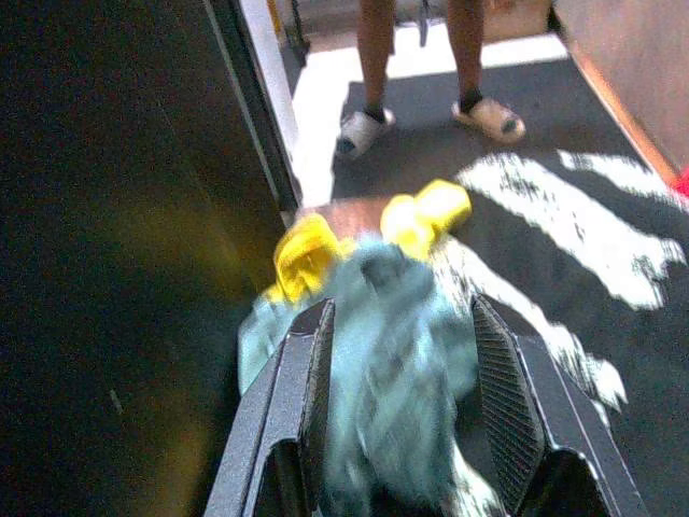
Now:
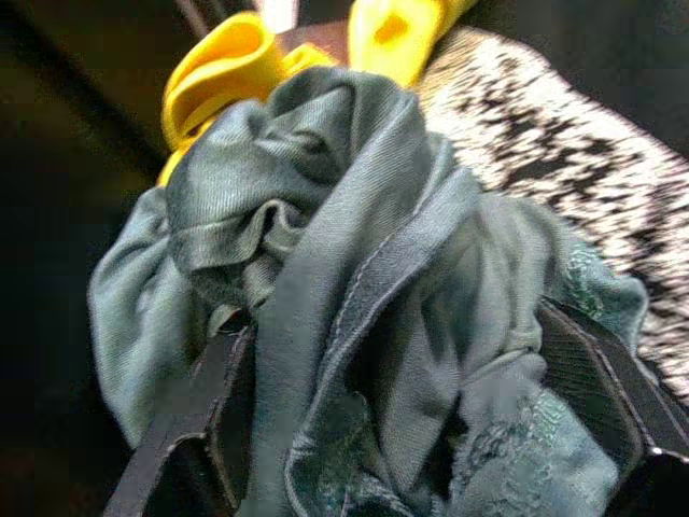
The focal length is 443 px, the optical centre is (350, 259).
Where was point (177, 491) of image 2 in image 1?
on the gripper
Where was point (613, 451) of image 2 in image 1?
on the gripper
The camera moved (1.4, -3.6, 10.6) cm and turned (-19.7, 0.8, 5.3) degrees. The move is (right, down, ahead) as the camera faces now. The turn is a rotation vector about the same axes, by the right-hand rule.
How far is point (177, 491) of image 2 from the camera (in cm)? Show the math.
Same point in image 1: it moves with the camera, so can't triangulate
Depth by eye ≈ 6.6 cm
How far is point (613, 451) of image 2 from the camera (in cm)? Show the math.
Same point in image 1: it moves with the camera, so can't triangulate
Depth by eye ≈ 7.3 cm
